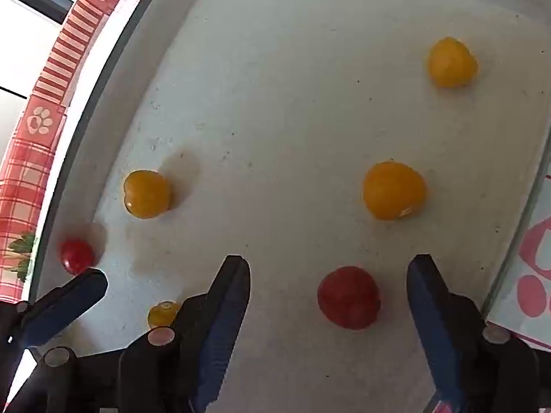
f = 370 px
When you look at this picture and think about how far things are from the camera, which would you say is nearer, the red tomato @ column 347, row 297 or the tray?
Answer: the red tomato
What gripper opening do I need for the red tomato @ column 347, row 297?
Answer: 2.2 centimeters
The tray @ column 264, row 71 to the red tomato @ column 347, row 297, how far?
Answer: 11.1 centimeters
